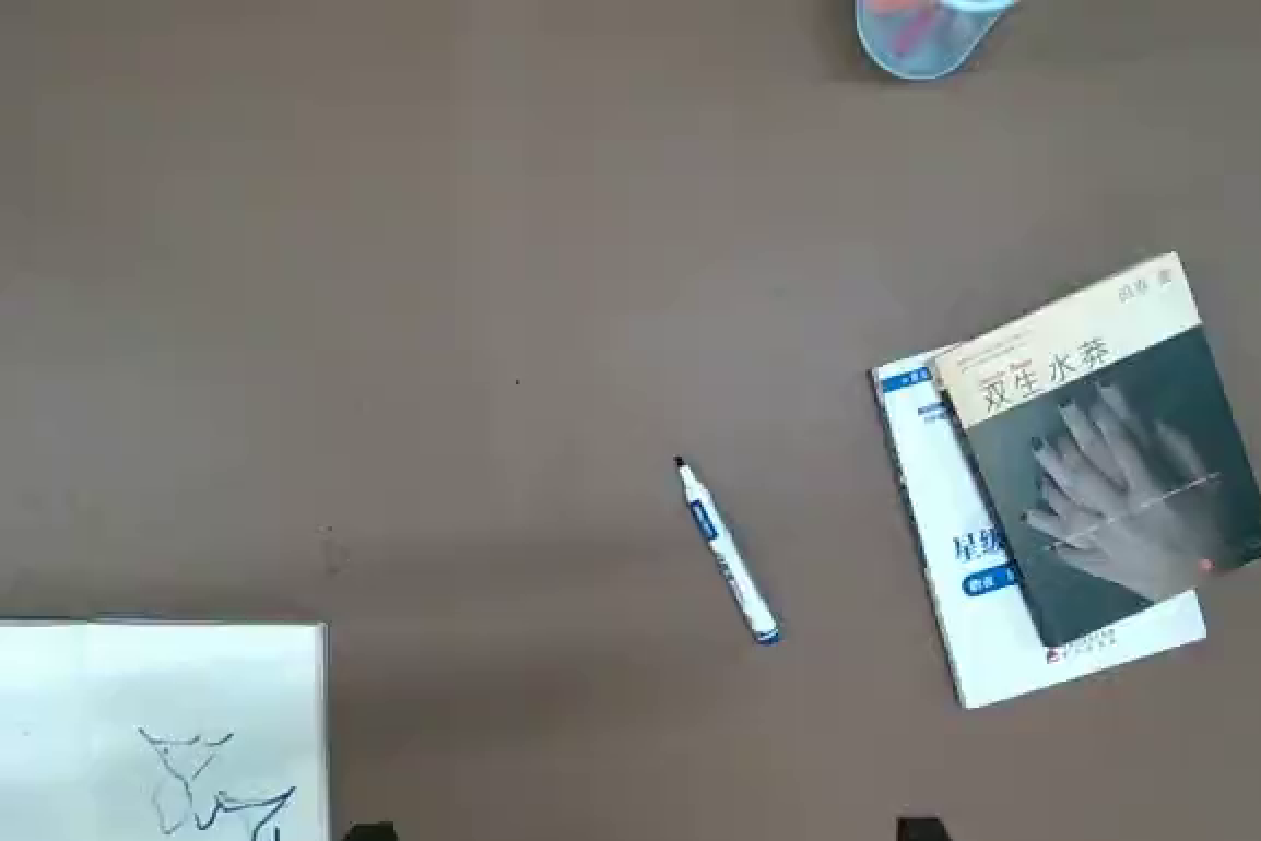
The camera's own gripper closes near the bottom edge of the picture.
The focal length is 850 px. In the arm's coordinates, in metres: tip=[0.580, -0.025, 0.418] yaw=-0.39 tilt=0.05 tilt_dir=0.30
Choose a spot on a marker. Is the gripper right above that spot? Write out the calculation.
Marker: at (715, 534)
Spot straight below the gripper: (668, 558)
Offset right in the image: about 0.031 m
Offset up in the image: about 0.016 m
Image right, in the arm's axes = (cos(yaw), sin(yaw)) = (cos(-0.39), sin(-0.39)) = (0.925, -0.380)
Image up, in the arm's axes = (-sin(yaw), cos(yaw)) = (0.380, 0.925)
Move = offset right * image right + offset up * image up = 0.031 * (0.925, -0.380) + 0.016 * (0.380, 0.925) = (0.035, 0.003) m
New position = tip + move = (0.580, -0.025) + (0.035, 0.003) = (0.615, -0.022) m
Distance to move = sqrt(0.035^2 + 0.003^2) = 0.035 m
Lined up (within 0.02 m)? 0.035 >= 0.02, so no
